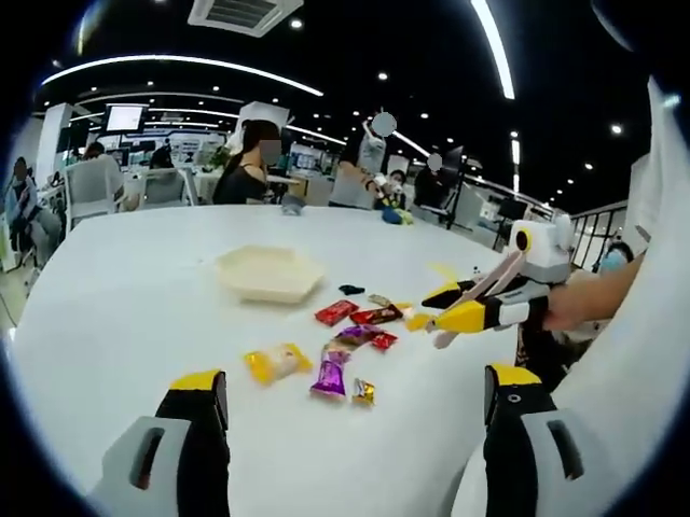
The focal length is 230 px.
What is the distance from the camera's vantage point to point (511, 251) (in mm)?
222

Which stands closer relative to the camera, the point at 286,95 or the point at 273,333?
the point at 273,333

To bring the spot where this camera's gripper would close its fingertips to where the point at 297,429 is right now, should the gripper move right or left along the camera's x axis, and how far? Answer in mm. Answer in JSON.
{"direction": "left", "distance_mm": 50}

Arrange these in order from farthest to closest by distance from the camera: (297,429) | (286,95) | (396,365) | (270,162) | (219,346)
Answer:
(286,95) > (270,162) > (396,365) > (219,346) > (297,429)

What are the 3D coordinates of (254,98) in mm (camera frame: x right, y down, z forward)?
(-2317, -4003, 4062)

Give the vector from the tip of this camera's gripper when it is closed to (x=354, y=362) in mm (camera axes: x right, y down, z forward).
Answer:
(6, 80, 161)

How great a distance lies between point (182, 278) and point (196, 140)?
6.210 meters

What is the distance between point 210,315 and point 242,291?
66 millimetres

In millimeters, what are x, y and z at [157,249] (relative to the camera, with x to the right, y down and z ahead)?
(-469, -37, 407)

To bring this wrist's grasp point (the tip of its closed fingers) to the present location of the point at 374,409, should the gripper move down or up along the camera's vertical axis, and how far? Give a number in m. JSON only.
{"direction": "down", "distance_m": 0.112}

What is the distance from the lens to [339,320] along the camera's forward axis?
36.1 cm

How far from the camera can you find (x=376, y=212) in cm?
165.1

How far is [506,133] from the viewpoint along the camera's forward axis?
303.4cm

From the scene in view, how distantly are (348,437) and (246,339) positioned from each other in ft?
0.591

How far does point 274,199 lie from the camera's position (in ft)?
13.200

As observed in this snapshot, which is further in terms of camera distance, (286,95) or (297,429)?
(286,95)

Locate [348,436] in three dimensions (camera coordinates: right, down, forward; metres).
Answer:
(-0.002, 0.171, 0.180)

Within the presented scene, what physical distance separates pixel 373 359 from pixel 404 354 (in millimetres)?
54

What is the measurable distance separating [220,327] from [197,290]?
0.359 feet

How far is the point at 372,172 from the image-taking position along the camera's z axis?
164.7cm

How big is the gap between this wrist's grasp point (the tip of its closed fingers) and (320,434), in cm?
12.9

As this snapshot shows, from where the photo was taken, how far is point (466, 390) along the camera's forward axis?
261 millimetres

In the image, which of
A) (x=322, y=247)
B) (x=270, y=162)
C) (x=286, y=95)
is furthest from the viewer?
(x=286, y=95)

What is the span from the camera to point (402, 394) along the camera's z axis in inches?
9.64

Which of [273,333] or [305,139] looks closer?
[273,333]

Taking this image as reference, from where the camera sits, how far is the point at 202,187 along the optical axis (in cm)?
250.4

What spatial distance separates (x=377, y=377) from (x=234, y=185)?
108.5 centimetres
